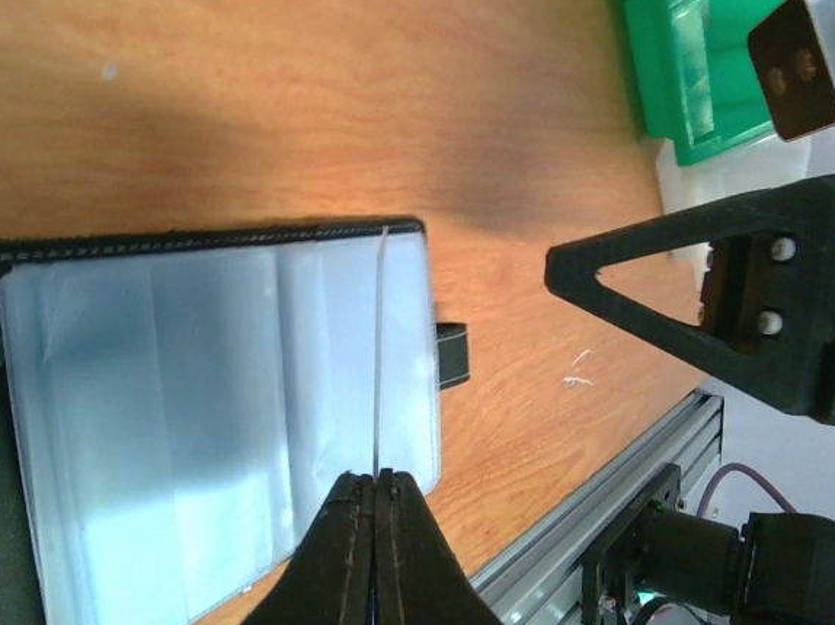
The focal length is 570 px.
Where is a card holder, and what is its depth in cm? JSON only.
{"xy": [293, 273], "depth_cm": 16.5}
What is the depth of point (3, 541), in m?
0.117
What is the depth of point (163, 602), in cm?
13.9
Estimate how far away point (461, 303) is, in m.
0.246
